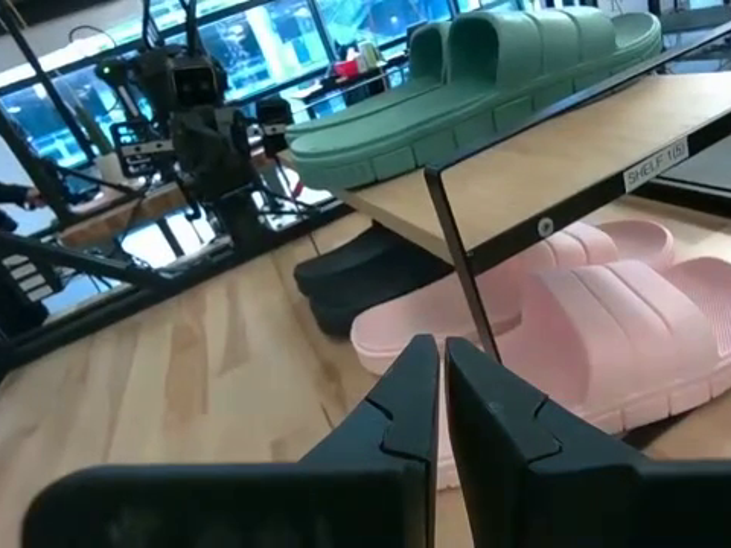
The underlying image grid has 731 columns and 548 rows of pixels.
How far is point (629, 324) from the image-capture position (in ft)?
0.837

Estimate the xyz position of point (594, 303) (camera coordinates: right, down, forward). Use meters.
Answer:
(0.132, 0.017, 0.274)

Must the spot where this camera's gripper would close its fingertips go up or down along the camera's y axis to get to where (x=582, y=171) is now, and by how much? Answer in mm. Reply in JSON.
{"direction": "up", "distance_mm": 62}

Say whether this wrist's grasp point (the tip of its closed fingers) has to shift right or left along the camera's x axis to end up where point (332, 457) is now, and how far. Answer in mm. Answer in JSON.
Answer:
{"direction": "left", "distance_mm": 23}

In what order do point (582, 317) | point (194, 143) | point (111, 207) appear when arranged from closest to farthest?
point (582, 317) → point (194, 143) → point (111, 207)

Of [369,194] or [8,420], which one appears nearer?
[369,194]

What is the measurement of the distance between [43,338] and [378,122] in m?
0.604

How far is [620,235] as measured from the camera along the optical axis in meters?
0.387

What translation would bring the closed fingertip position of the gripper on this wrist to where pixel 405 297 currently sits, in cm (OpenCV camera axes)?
(1.6, 0.1, 31.0)

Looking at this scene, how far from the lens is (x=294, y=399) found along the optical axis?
39.6cm

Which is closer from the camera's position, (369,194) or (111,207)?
(369,194)

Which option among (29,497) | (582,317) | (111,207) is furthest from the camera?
(111,207)

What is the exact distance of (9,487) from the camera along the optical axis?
43.2 cm

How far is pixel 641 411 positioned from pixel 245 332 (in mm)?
388

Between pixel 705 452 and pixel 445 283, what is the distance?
23.9 cm

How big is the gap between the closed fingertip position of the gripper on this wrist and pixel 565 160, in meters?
0.149

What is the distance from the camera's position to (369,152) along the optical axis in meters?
0.292

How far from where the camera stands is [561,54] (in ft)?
0.906

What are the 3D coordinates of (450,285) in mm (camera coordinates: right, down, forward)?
(75, 10, 432)

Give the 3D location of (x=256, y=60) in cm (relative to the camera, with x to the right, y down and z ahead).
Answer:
(-81.1, -161.5, 380.3)

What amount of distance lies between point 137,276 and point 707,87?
27.50 inches

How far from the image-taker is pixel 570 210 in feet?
0.624

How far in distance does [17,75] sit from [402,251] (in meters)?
3.691

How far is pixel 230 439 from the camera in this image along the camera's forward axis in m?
0.383

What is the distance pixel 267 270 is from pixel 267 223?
3.98 inches

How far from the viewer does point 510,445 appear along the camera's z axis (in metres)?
0.061

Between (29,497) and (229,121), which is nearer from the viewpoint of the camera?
(29,497)
